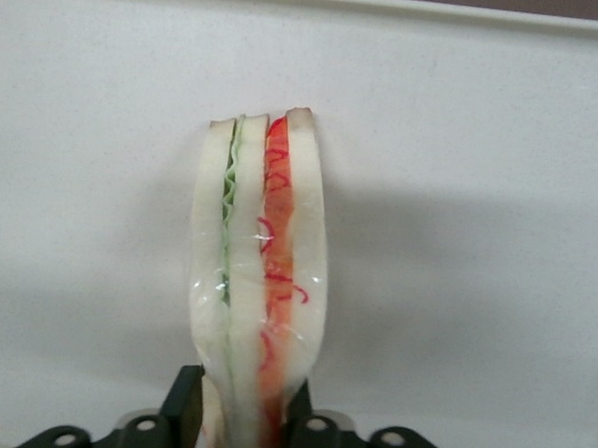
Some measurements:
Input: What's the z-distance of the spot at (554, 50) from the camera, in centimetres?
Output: 19.7cm
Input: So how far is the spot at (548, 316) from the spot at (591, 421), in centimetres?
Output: 7.2cm
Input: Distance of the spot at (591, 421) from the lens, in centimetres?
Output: 24.3cm
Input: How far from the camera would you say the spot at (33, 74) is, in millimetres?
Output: 193mm
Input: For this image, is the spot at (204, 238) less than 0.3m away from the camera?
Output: yep
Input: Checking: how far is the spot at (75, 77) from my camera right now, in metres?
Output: 0.194m
